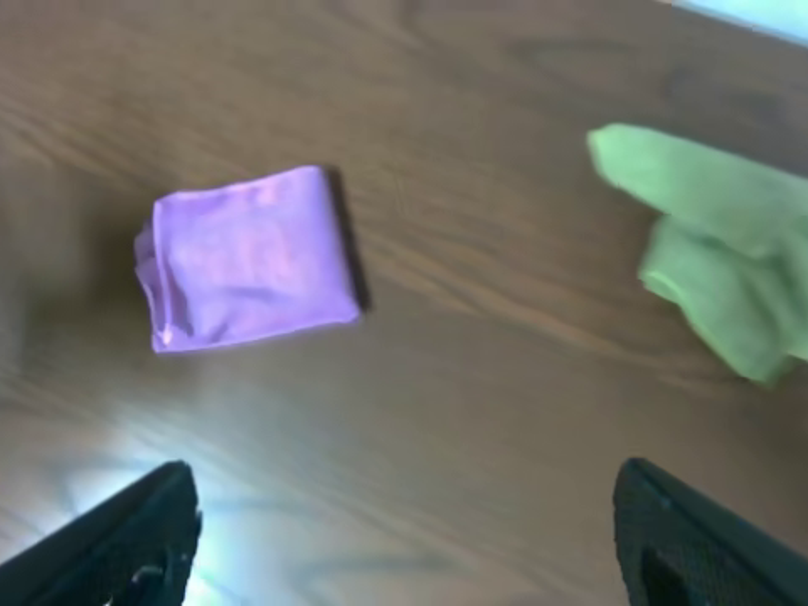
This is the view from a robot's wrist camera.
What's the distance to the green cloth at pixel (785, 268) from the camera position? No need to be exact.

about 42 cm

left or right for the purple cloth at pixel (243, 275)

left

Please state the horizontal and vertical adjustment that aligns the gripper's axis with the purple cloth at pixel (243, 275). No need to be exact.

12 cm to the left; 9 cm down

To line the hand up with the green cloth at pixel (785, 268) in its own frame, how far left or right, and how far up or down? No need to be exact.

30 cm to the right; 8 cm down

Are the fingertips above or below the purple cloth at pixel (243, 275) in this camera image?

below

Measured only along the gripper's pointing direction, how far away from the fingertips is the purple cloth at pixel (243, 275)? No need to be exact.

about 33 cm

